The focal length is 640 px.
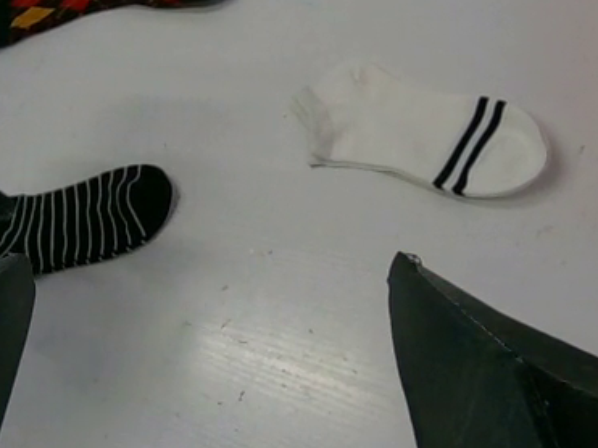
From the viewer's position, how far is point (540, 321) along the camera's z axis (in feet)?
1.31

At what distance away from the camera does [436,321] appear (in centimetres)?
11.7

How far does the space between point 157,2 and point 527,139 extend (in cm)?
37.6

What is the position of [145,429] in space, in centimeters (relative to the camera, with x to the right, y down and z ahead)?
(-10.6, 14.2, 43.4)

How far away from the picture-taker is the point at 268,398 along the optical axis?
1.385ft

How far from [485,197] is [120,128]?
320mm

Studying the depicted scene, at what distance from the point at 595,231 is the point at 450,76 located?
15.5 centimetres

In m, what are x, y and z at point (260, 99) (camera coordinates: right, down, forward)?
(-0.033, -0.106, 0.531)

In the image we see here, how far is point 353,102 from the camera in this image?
49.5 centimetres

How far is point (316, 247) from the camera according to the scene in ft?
1.50

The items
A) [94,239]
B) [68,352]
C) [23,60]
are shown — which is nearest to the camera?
[68,352]

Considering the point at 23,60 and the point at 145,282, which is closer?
the point at 145,282

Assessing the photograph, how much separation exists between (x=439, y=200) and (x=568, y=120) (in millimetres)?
103

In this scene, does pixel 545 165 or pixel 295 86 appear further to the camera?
pixel 295 86

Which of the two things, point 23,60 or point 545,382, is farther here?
point 23,60

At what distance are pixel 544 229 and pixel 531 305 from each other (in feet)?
0.17

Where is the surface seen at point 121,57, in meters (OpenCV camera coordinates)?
(-0.174, -0.164, 0.600)

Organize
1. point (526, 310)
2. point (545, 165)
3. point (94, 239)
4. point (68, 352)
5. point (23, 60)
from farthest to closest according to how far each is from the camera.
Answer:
point (23, 60) > point (94, 239) > point (68, 352) > point (545, 165) > point (526, 310)

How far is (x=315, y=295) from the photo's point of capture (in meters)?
0.44

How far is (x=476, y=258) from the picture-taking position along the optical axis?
426 millimetres

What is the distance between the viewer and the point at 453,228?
0.44 meters

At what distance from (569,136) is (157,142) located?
32.1 cm

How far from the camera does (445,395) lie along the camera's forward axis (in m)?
0.11
